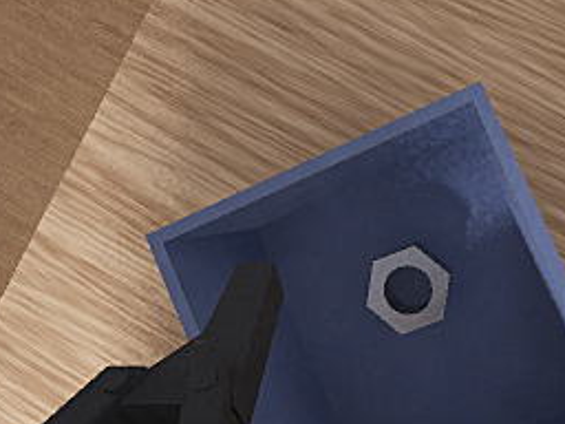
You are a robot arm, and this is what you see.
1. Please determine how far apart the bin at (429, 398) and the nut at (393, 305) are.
approximately 2.2 inches
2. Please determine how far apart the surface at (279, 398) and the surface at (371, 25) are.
approximately 7.6 inches
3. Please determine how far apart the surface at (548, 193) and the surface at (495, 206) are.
approximately 1.1 inches
